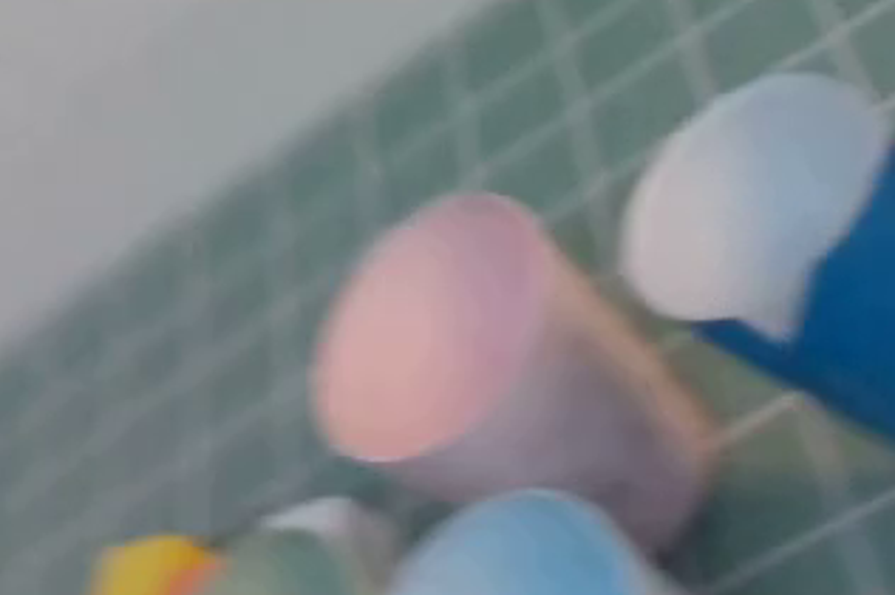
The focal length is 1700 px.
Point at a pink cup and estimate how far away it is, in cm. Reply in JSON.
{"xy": [505, 403], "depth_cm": 39.5}
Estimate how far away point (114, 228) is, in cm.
71.7
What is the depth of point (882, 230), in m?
0.285
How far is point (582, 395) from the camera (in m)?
0.404
